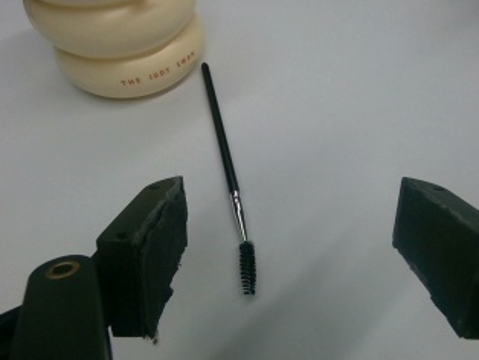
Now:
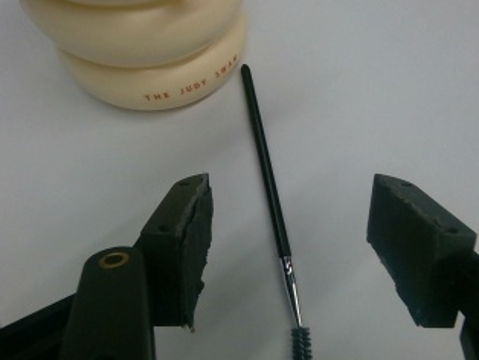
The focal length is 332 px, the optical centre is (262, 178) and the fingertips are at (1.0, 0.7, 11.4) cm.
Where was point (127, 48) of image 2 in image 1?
[103, 38]
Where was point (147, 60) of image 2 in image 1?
[119, 48]
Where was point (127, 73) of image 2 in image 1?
[105, 64]
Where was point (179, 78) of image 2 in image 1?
[147, 66]
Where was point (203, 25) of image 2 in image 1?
[162, 20]
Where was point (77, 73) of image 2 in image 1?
[67, 70]
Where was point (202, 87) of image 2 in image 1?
[167, 75]
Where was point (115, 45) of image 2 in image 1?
[93, 36]
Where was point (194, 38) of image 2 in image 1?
[155, 31]
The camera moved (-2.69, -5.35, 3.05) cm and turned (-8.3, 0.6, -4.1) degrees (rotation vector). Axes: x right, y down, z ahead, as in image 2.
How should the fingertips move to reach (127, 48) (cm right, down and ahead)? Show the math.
Match in image 1: (103, 38)
Lens distortion: small
With the camera's turn undone = (103, 38) rotated by (8.3, -0.6, 4.1) degrees = (99, -36)
Shift in y = -36 − 48 = -84 px
Pixels from centre = -36 − 178 = -214 px
Depth = (focal length × move down − pixels from centre × move ahead) / shift = (332 × (-5.35) − (-214) × 3.05) / (-84) = (-1776.2 − (-652.7)) / (-84) = -1123.5 / (-84) = 13.4 cm
Right of the camera = (x − centre x) × depth / focal length = (127 − 262) × 13.4 / 332 = -5.4 cm
Down from the camera = (y − centre y) × depth / focal length = (48 − 178) × 13.4 / 332 = -5.2 cm
Offset = (right, down, depth) − fingertips = (-5.4, -5.2, 13.4) − (1.0, 0.7, 11.4) = (-6.4, -5.9, 2.0) cm
Would closing now pinch that exact spot? no
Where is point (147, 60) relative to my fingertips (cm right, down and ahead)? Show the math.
Match in image 1: (119, 48)
Lens distortion: small
With the camera's turn undone = (119, 48) rotated by (8.3, -0.6, 4.1) degrees = (116, -23)
Shift in y = -23 − 60 = -83 px
Pixels from centre = -23 − 178 = -201 px
Depth = (focal length × move down − pixels from centre × move ahead) / shift = (332 × (-5.35) − (-201) × 3.05) / (-83) = (-1776.2 − (-613.05)) / (-83) = -1163.15 / (-83) = 14.0 cm
Right of the camera = (x − centre x) × depth / focal length = (147 − 262) × 14.0 / 332 = -4.8 cm
Down from the camera = (y − centre y) × depth / focal length = (60 − 178) × 14.0 / 332 = -5.0 cm
Offset = (right, down, depth) − fingertips = (-4.8, -5.0, 14.0) − (1.0, 0.7, 11.4) = (-5.8, -5.7, 2.6) cm
Would closing now pinch that exact spot? no
